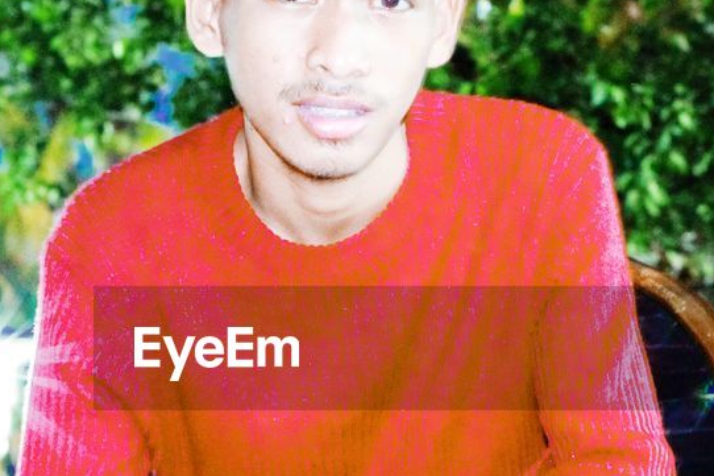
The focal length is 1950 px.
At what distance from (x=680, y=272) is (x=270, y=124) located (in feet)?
28.5

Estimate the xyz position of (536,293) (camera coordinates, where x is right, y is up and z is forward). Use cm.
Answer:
(19, -6, 208)

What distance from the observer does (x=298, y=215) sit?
6.85 ft

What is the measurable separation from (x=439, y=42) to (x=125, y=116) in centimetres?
1329

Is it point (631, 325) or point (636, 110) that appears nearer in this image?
point (631, 325)

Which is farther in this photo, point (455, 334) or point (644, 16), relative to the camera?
point (644, 16)

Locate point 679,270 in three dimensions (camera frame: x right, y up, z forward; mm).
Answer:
(1743, -179, 10547)

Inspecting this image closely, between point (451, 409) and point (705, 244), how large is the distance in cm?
830

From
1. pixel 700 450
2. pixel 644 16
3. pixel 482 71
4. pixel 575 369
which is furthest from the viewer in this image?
pixel 482 71

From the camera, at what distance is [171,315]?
6.80 feet

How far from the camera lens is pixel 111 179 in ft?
6.96

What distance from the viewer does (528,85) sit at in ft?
29.3

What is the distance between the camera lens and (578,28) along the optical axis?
879 centimetres

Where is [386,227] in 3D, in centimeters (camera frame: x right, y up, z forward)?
(3, 1, 208)

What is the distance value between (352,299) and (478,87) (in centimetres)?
695

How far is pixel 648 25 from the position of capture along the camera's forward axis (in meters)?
8.21

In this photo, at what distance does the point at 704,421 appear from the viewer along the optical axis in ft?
7.82

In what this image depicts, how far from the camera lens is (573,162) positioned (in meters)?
2.13

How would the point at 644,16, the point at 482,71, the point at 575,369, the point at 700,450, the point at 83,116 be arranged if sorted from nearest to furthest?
the point at 575,369 → the point at 700,450 → the point at 644,16 → the point at 482,71 → the point at 83,116

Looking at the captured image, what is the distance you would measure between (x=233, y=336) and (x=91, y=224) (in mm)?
205

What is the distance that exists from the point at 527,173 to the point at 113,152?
17.3 metres

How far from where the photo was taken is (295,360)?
79.9 inches

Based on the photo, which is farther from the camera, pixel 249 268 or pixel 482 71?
pixel 482 71
